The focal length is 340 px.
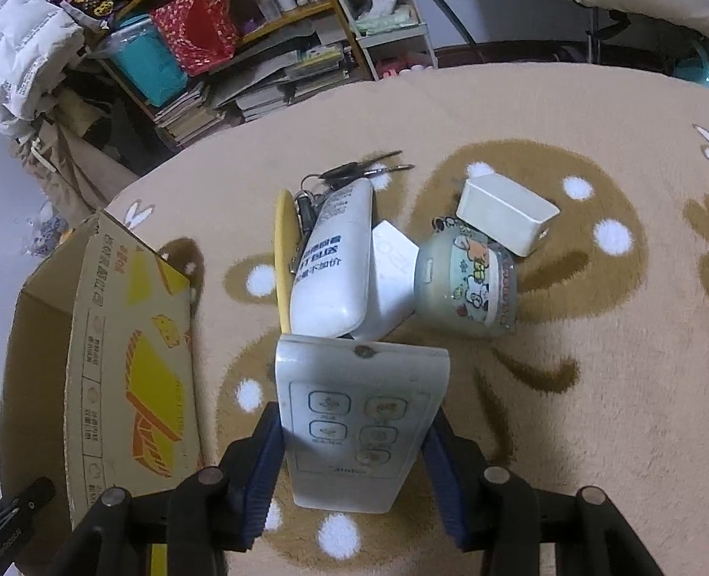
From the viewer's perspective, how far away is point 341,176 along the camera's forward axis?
0.26 m

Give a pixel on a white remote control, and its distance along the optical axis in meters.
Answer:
(353, 415), 0.095 meters

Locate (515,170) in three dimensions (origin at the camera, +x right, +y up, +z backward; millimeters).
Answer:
(116, 88, -217)

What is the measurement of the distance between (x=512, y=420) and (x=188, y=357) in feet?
0.73

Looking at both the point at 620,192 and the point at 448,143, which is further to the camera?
the point at 448,143

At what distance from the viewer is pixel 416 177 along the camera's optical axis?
0.804 ft

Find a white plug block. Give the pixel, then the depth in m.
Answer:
(388, 283), 0.185 m

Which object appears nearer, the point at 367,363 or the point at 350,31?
the point at 367,363

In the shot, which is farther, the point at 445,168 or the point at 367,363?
the point at 445,168

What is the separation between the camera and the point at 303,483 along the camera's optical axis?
115mm

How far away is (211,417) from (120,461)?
0.266ft

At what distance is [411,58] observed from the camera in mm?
910

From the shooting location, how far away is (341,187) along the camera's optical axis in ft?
0.84

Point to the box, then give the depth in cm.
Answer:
[132, 355], 17.3 cm

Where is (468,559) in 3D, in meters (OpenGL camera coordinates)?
(0.058, -0.133, -0.122)

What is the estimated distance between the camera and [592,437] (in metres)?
0.13

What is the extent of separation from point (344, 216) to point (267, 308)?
85 millimetres

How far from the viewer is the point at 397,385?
0.09m

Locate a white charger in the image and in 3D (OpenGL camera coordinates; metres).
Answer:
(505, 213), at (0.080, 0.041, -0.165)

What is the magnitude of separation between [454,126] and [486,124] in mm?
28

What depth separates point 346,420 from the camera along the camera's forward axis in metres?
0.10

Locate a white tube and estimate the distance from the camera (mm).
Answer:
(336,255), 169 mm
